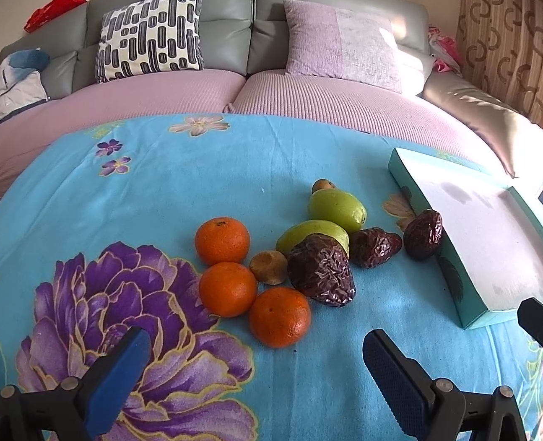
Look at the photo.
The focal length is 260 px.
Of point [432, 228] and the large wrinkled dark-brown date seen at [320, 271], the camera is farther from point [432, 228].
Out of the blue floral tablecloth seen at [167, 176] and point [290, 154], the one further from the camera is point [290, 154].
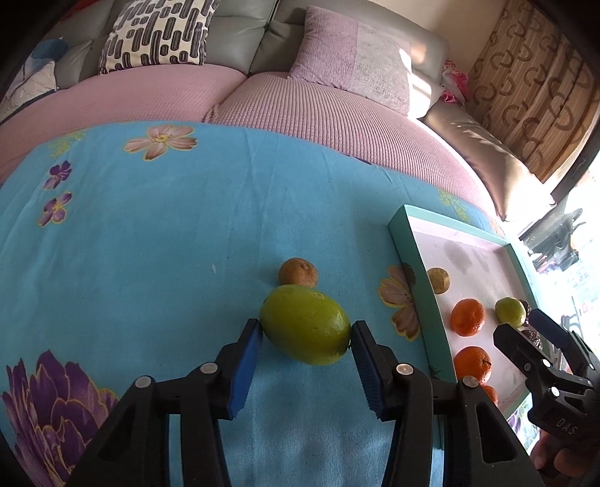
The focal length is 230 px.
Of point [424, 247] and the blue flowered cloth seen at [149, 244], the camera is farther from point [424, 247].
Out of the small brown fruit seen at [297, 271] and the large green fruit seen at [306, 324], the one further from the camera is the small brown fruit.
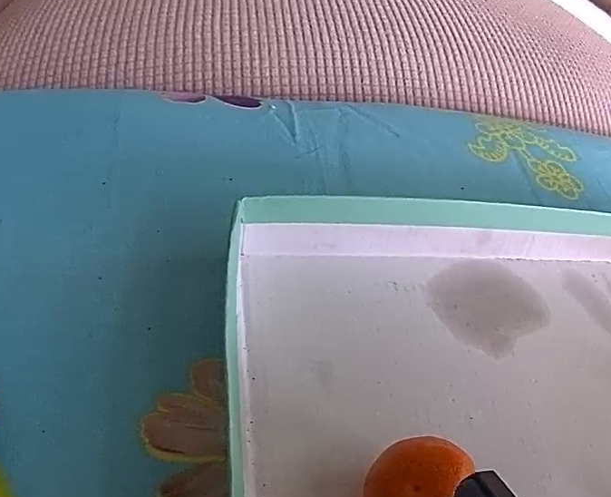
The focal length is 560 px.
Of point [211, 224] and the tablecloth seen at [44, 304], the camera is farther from point [211, 224].
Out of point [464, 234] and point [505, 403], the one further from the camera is point [464, 234].
